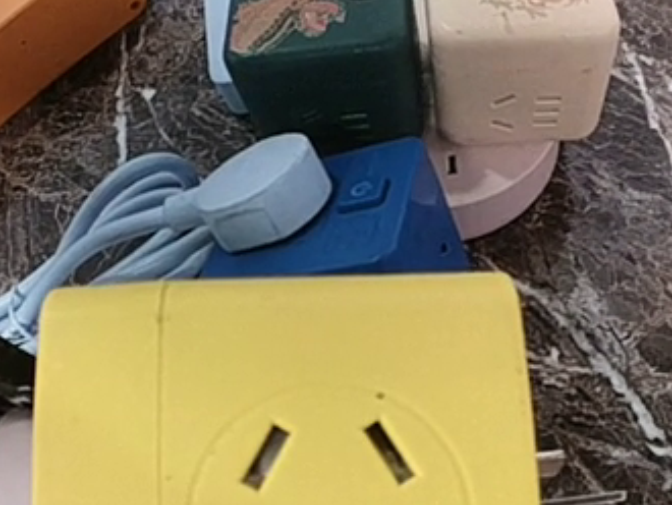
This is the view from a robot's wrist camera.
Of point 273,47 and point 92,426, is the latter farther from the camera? no
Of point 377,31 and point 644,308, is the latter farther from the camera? yes
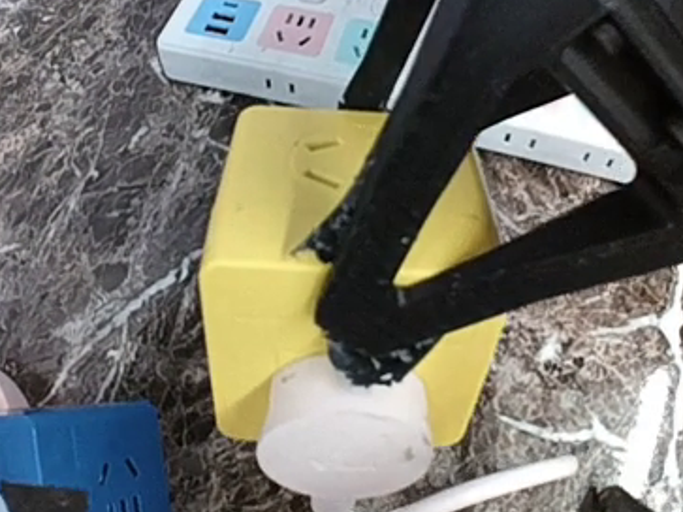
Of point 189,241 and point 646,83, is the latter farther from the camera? no
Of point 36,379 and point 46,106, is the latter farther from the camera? yes
